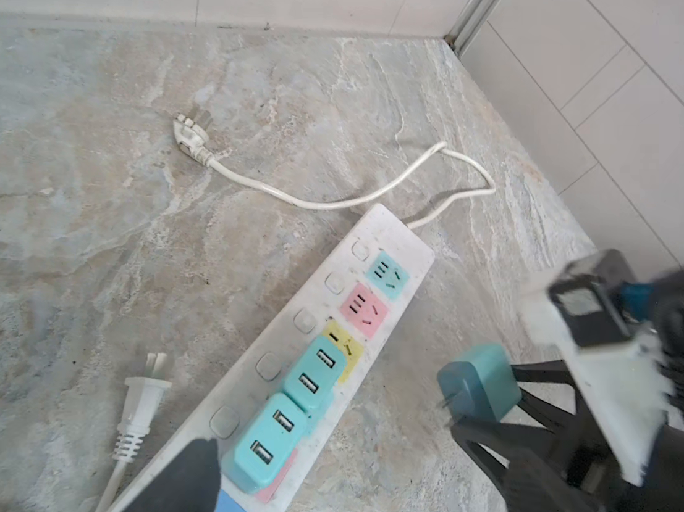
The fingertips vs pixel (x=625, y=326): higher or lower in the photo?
Lower.
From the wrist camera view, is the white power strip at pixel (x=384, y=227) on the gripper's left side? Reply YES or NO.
NO.
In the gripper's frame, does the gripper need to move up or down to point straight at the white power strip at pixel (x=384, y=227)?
Down.
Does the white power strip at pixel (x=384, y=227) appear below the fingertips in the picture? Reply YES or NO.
NO.
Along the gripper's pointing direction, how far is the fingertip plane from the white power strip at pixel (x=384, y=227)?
About 27.9 centimeters.
